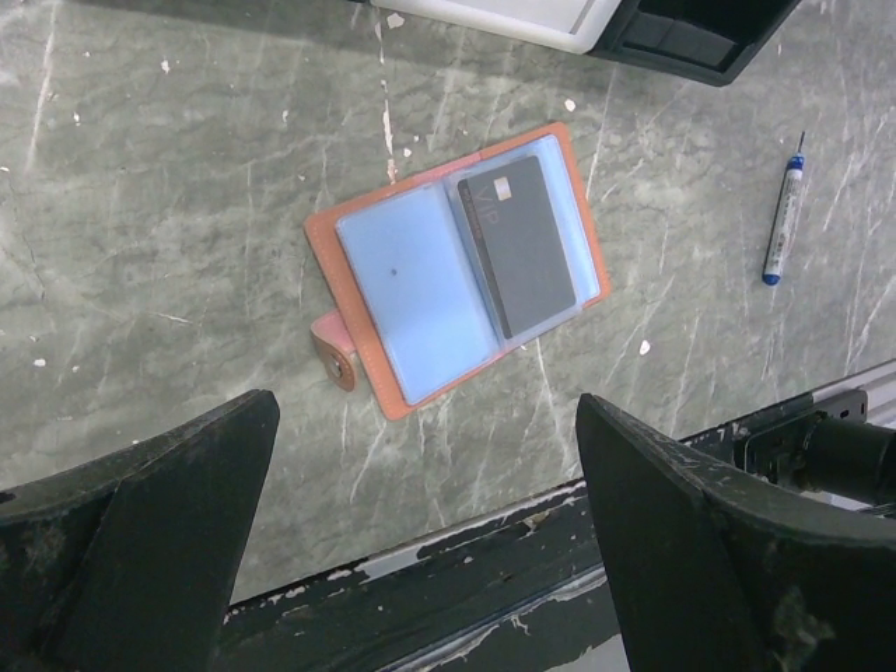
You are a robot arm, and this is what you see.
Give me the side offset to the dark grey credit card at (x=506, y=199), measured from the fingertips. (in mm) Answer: About 28 mm to the right.
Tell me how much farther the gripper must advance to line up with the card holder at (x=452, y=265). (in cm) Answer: Close to 12.1 cm.
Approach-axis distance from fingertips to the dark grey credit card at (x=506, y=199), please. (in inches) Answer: 6.2 in forward.
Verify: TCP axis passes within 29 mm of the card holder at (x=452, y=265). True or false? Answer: false
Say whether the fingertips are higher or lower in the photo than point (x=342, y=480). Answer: In the photo, the fingertips appear higher than point (x=342, y=480).
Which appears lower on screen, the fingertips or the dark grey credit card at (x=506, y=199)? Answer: In the picture, the fingertips appear lower than the dark grey credit card at (x=506, y=199).
